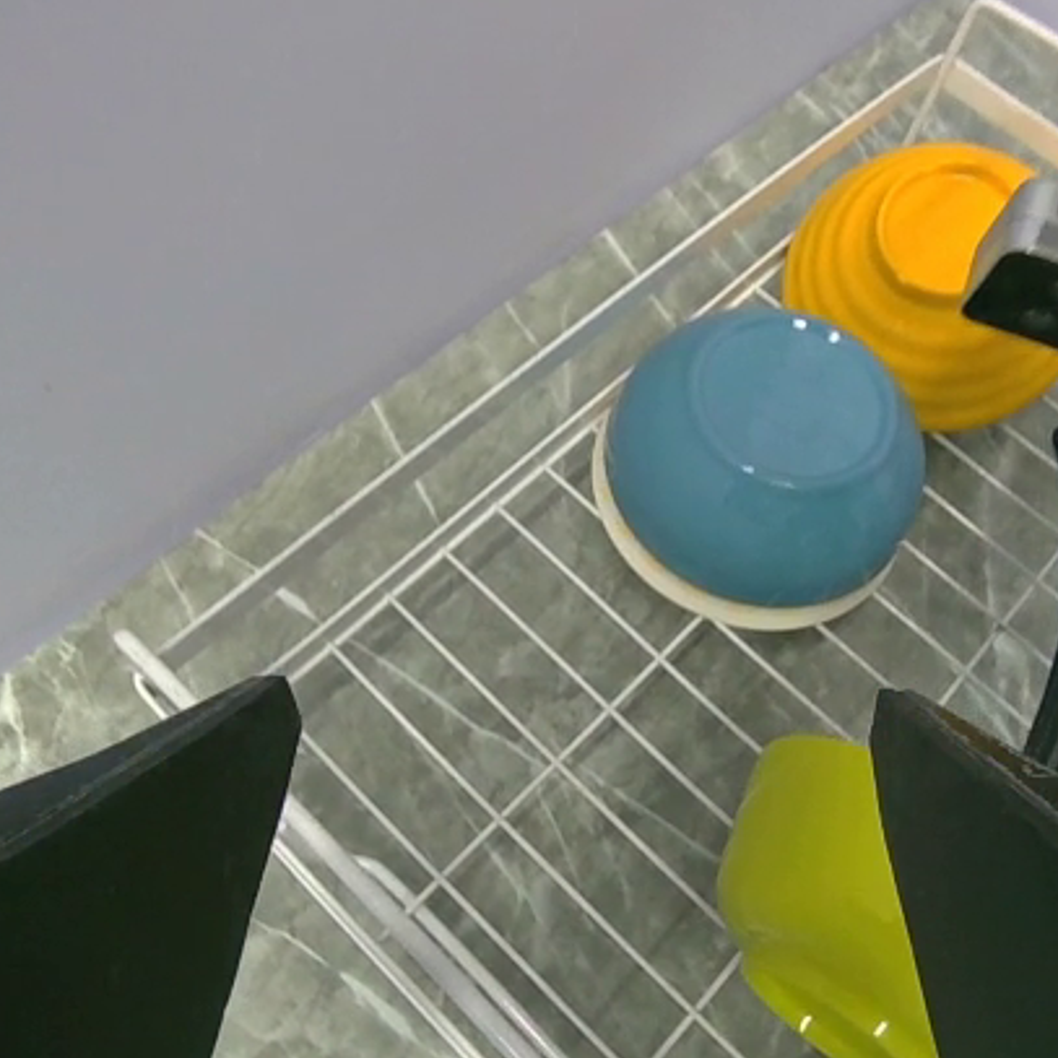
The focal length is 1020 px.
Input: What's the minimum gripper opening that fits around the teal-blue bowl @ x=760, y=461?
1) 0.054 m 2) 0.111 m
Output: 2
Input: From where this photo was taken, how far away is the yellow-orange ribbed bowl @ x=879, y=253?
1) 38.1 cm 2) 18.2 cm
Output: 1
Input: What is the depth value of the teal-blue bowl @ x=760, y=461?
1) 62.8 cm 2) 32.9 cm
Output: 2
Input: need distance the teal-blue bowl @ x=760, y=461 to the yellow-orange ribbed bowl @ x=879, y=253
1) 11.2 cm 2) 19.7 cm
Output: 1
